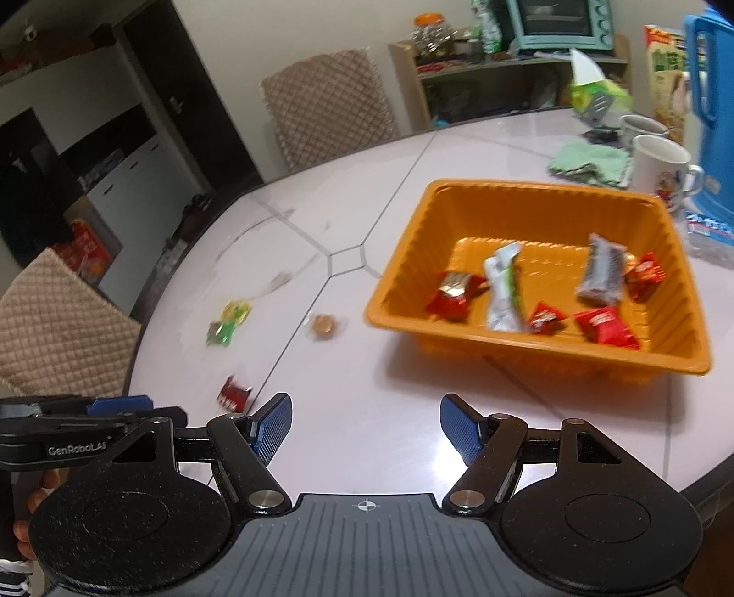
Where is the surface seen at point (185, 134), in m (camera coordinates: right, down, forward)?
(-1.672, -1.685, 2.526)

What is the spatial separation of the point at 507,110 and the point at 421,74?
0.504m

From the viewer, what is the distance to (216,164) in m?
2.766

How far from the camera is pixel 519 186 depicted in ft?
1.039

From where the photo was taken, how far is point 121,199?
188.5 cm

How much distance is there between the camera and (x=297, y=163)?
1207mm

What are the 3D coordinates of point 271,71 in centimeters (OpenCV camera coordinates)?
(-39.1, -101.4, 111.5)

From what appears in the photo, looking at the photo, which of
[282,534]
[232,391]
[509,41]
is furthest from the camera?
[509,41]

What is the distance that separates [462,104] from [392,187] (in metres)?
1.061

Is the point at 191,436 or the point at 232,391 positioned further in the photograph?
the point at 232,391

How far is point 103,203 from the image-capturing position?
1720 millimetres

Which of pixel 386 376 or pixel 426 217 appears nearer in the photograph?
pixel 386 376

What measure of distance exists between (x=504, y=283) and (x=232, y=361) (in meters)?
0.305

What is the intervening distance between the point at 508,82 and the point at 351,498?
1630 millimetres

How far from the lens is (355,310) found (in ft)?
1.205

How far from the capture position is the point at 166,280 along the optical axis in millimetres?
574

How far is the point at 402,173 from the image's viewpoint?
538 millimetres

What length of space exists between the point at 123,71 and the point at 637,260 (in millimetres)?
3522

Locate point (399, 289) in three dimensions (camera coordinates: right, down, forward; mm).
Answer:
(28, -23, 286)

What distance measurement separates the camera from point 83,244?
1.661m

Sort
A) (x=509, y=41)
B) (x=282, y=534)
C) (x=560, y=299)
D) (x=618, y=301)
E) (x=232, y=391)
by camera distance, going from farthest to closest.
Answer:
(x=509, y=41), (x=232, y=391), (x=560, y=299), (x=618, y=301), (x=282, y=534)

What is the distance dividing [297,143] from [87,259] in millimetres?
1688

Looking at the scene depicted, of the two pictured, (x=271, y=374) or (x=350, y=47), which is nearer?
(x=271, y=374)
